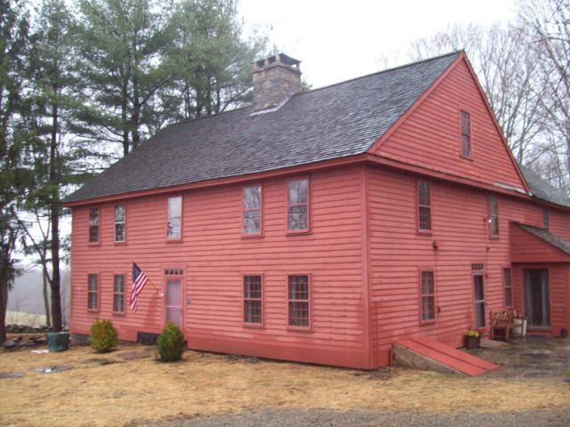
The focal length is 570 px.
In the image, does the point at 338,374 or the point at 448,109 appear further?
the point at 448,109

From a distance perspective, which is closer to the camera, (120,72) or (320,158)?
(320,158)

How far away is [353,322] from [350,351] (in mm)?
653

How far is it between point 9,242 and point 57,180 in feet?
13.4

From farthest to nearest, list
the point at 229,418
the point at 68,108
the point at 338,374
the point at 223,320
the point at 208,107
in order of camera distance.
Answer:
the point at 208,107 > the point at 68,108 > the point at 223,320 > the point at 338,374 > the point at 229,418

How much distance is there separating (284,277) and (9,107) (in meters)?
13.6

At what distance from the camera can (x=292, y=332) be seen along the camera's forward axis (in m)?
14.0

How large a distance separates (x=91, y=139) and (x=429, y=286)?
18.6 metres

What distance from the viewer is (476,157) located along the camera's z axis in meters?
17.3

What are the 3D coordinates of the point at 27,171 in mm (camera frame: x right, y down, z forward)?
(-8746, -1435, 19328)

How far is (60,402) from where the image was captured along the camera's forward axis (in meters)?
10.4

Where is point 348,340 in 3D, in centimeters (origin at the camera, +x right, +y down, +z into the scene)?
(144, 287, 1288)

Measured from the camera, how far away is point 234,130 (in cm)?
1934

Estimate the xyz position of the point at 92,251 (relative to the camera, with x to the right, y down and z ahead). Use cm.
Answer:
(-697, 137, 2061)

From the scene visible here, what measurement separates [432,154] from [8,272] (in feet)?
58.2

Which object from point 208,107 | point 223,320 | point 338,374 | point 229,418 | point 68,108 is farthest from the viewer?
point 208,107

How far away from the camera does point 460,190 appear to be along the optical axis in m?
16.5

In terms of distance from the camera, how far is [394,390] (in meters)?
10.6

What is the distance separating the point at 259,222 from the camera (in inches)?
596

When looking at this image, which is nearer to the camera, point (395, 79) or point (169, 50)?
point (395, 79)

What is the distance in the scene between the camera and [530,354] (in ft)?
47.0

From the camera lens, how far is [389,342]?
1305cm

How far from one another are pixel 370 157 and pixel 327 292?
10.9ft
